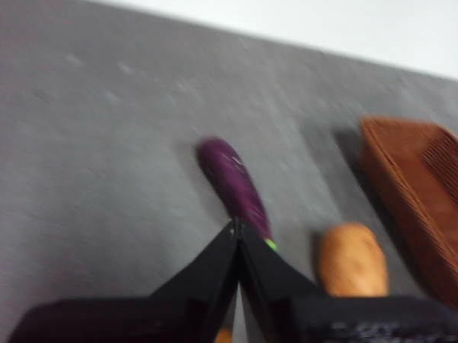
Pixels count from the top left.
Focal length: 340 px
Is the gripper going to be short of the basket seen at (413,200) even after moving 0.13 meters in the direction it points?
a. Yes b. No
a
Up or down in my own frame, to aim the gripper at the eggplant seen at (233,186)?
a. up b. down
b
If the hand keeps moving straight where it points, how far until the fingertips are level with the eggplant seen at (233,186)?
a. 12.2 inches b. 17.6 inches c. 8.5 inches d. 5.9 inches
c
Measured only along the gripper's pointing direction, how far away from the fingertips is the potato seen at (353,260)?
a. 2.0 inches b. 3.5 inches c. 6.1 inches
c
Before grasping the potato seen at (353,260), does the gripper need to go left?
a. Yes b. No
b
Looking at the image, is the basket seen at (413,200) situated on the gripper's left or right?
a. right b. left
a
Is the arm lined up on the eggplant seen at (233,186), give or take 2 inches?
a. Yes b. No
b
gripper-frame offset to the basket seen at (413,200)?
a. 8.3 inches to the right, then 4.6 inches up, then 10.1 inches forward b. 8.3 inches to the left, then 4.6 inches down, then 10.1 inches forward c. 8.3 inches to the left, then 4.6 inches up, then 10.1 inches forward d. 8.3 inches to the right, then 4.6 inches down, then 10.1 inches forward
d
